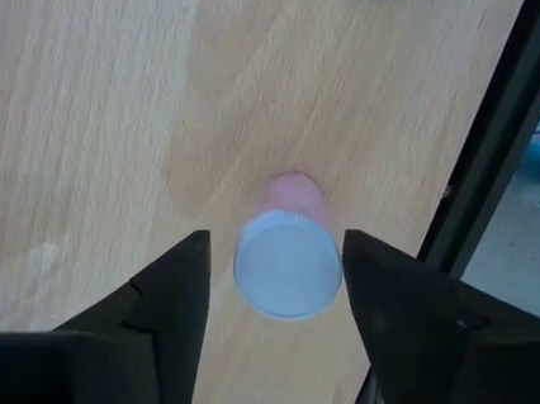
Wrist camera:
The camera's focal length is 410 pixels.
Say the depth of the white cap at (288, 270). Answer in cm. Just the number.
10
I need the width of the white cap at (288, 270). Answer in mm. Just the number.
26
